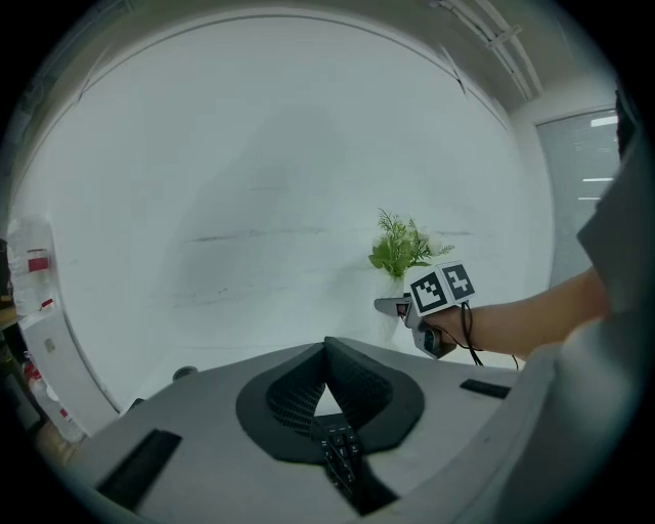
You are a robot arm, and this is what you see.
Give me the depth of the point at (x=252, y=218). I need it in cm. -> That's 35.5 cm.
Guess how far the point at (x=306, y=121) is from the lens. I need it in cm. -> Roughly 35.0 cm.
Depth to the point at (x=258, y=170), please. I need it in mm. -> It's roughly 342 mm from the lens.
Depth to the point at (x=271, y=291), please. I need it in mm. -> The depth is 386 mm.
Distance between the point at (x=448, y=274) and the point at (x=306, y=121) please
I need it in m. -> Close to 0.508 m.
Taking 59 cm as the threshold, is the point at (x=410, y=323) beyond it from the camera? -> no
